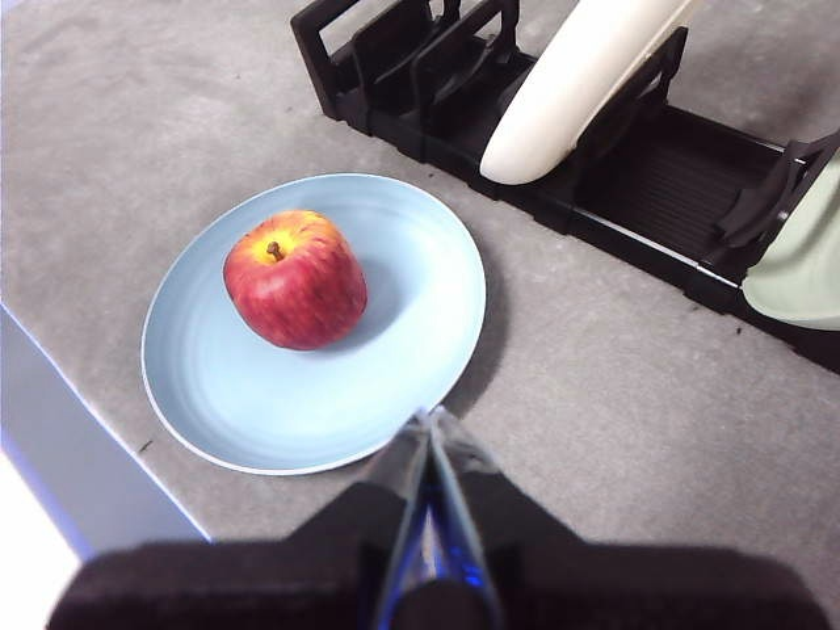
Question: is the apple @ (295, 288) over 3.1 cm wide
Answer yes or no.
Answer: yes

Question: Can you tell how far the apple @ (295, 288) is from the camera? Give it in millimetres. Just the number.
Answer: 293

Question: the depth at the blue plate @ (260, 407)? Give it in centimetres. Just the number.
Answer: 33.1

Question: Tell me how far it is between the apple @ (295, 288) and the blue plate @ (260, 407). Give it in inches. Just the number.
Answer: 3.2

